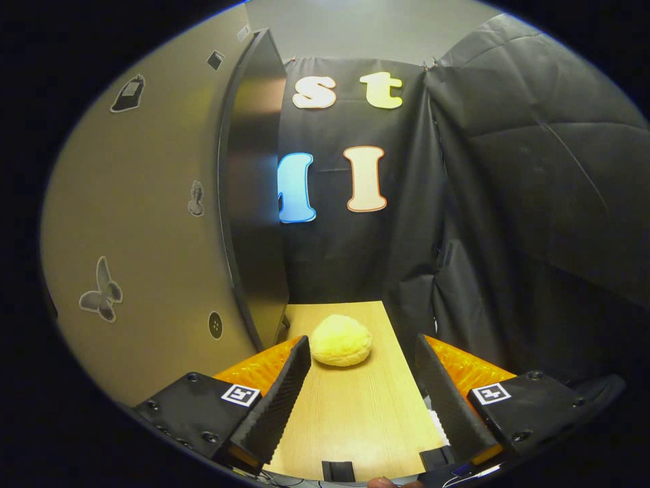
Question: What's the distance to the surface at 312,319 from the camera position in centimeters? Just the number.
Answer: 63.5

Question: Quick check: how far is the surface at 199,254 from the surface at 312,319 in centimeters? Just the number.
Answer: 49.1

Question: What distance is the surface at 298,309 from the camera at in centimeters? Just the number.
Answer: 70.4

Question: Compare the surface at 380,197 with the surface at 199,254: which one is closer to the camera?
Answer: surface at 199,254

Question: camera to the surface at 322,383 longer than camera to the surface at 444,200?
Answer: no

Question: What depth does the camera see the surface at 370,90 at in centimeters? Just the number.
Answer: 62.0

